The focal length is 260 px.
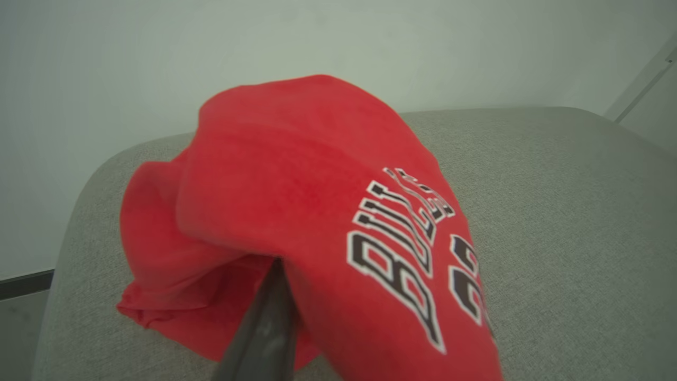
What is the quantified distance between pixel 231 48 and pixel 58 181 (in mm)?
320

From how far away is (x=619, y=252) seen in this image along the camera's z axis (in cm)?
19.7

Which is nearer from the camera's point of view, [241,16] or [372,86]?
[241,16]

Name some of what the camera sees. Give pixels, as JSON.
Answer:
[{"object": "red garment", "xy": [296, 174]}]

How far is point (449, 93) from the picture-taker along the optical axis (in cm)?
45.2

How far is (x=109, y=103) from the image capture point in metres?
0.308

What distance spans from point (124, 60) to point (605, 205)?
0.523m

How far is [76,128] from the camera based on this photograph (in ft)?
1.032

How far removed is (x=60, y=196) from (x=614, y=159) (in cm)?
76.3

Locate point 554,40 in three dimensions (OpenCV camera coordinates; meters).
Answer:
(0.367, -0.291, 0.425)

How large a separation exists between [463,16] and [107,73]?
46.0 cm

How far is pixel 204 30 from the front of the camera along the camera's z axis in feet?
0.940

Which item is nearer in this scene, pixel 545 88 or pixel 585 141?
pixel 585 141

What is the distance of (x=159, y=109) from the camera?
334 millimetres

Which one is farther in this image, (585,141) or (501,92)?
(501,92)

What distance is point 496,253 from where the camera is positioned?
179 millimetres

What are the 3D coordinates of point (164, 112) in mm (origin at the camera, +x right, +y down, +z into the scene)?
(-234, -130, 339)

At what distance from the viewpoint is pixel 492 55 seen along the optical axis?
41.8 cm
